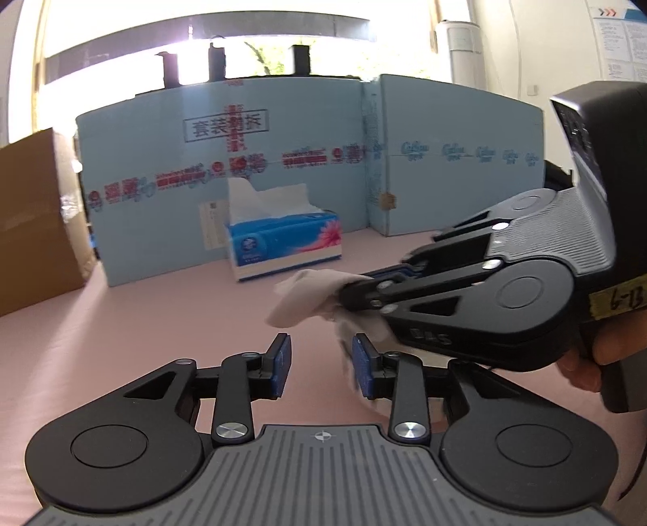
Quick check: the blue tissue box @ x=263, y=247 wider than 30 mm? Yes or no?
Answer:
Yes.
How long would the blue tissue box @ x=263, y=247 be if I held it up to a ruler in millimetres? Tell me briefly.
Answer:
A ruler laid along the blue tissue box @ x=263, y=247 would read about 159 mm.
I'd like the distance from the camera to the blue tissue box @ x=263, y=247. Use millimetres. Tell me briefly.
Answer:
From the viewpoint of this photo, the blue tissue box @ x=263, y=247 is 389 mm away.
